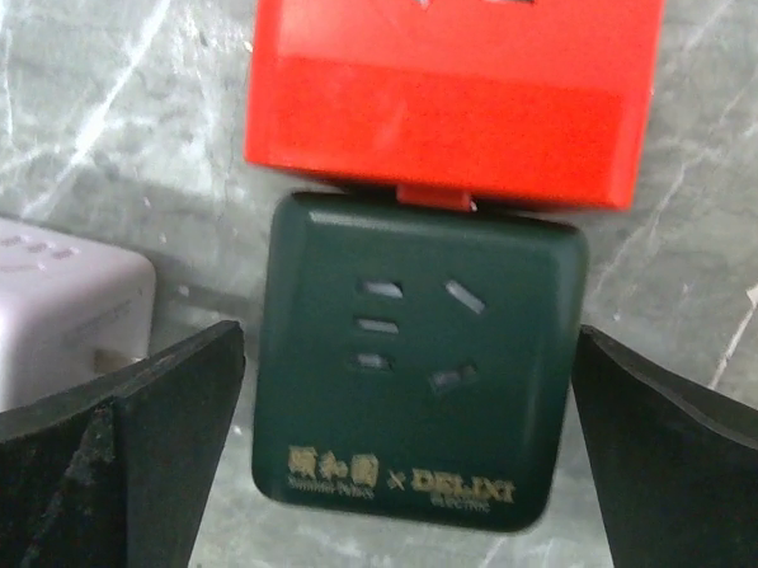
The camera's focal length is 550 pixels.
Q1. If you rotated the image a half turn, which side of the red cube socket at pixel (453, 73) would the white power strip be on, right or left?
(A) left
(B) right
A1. B

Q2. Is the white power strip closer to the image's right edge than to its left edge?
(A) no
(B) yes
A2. A

